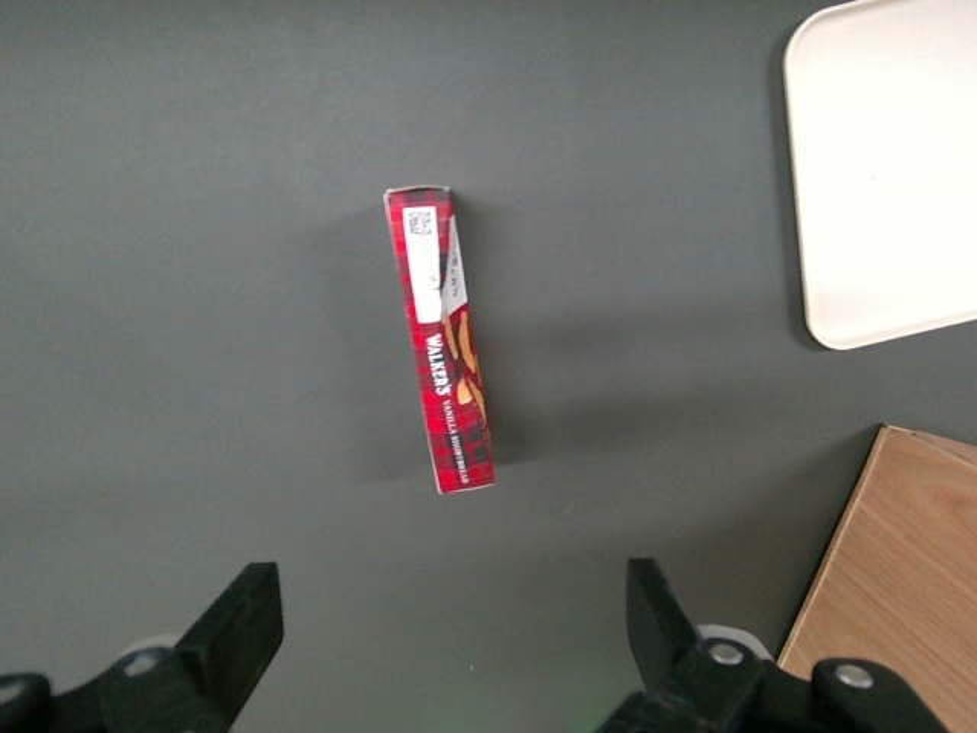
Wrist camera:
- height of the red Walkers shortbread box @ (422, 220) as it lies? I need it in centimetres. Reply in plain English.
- The red Walkers shortbread box @ (422, 220) rises 10.6 centimetres from the tabletop.
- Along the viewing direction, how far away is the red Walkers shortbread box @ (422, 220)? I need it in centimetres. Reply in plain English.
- From where the picture was taken, the red Walkers shortbread box @ (422, 220) is about 37.4 centimetres away.
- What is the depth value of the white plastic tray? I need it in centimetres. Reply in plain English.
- The image puts the white plastic tray at a depth of 45.6 centimetres.
